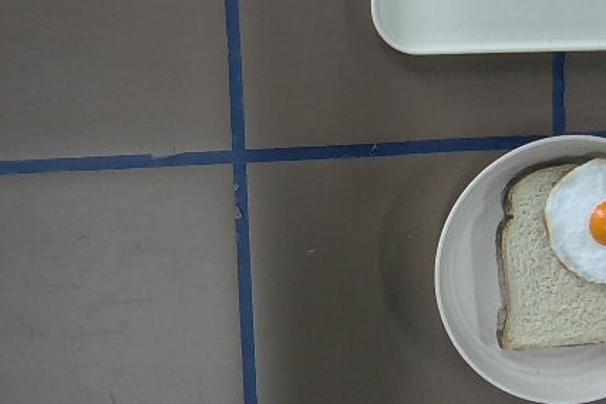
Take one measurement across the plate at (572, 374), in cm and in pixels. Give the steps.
True span ~ 19.9 cm
Edges: (569, 135), (569, 403)
Apparent span = 403 - 135 = 268 px
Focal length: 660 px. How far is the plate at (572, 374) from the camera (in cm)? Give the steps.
Depth = focal length * true span / apparent span = 660 * 19.9 / 268 = 49.0 cm
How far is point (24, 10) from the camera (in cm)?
47.5
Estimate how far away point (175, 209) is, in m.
0.493
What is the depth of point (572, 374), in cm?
50.1
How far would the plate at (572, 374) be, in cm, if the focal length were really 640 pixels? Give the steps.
Depth = focal length * true span / apparent span = 640 * 19.9 / 268 = 47.5 cm
